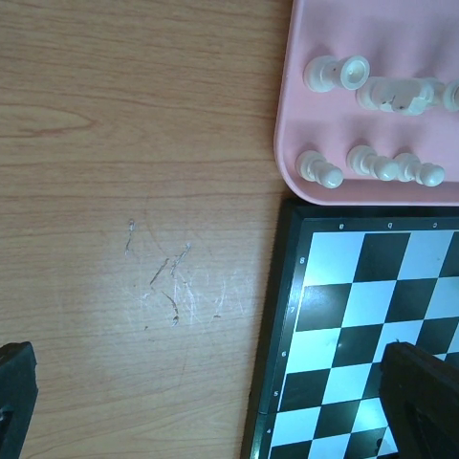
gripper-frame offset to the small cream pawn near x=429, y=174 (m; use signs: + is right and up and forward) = (0.113, 0.018, 0.113)
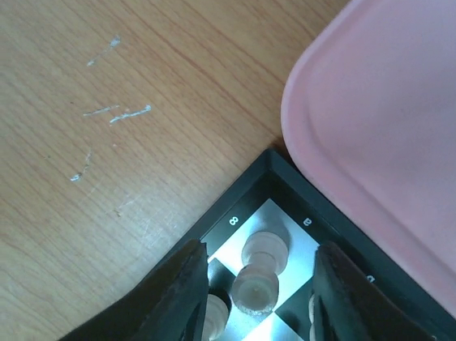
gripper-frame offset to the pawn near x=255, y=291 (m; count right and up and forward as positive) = (-0.002, -0.006, -0.007)
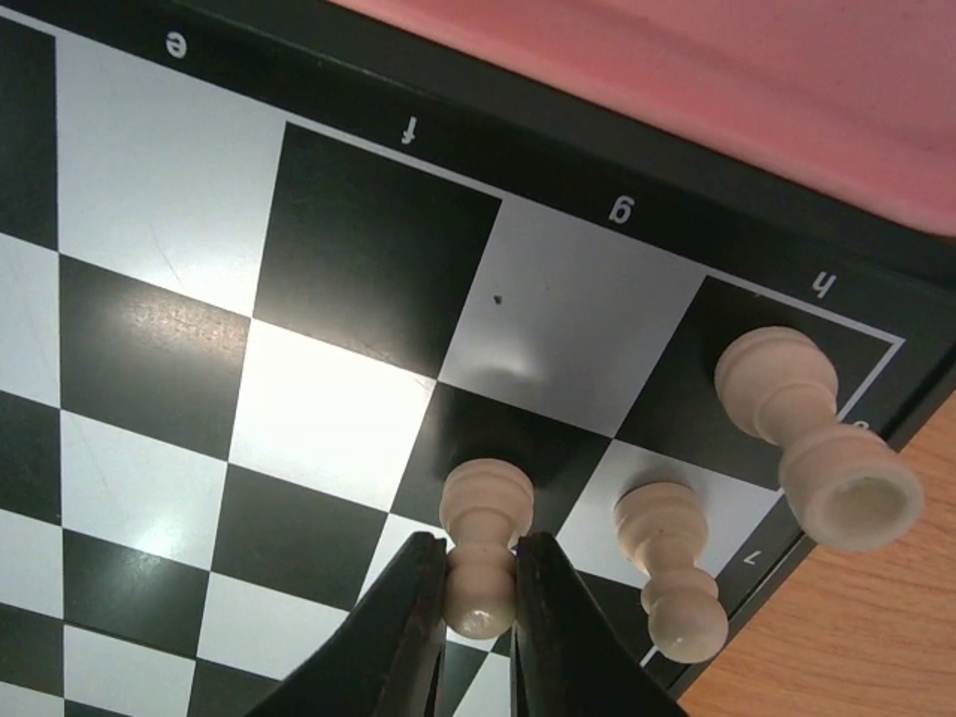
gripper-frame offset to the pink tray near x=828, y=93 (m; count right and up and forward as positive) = (0.050, 0.070, 0.023)
